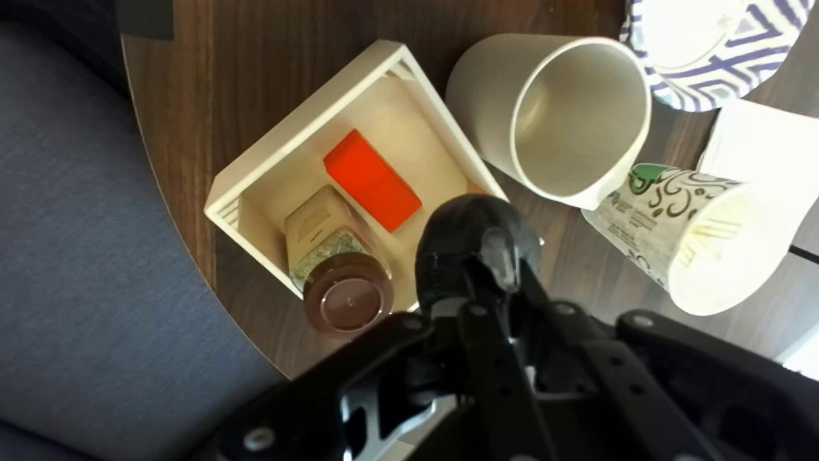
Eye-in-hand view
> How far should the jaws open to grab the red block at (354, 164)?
2.9 cm
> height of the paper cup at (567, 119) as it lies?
10.1 cm
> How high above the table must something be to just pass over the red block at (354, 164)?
3.4 cm
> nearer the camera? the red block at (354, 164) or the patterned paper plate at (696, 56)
The red block
